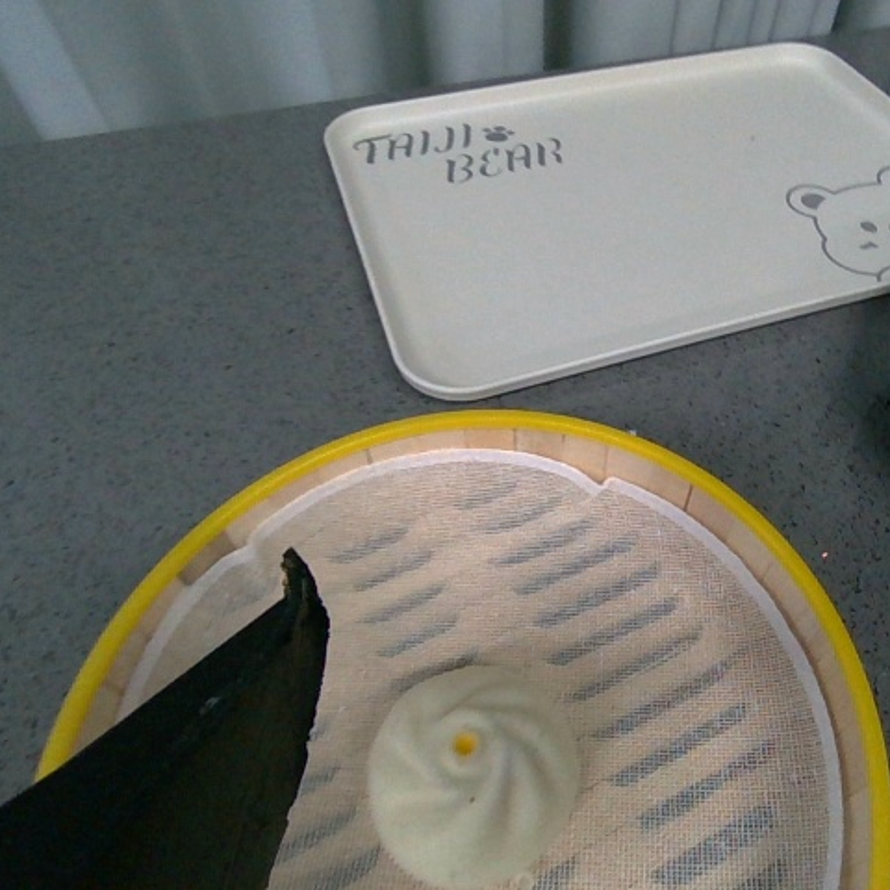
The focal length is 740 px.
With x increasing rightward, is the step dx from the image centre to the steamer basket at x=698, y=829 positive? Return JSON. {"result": "yes"}
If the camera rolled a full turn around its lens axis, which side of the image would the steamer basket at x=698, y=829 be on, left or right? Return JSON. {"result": "right"}
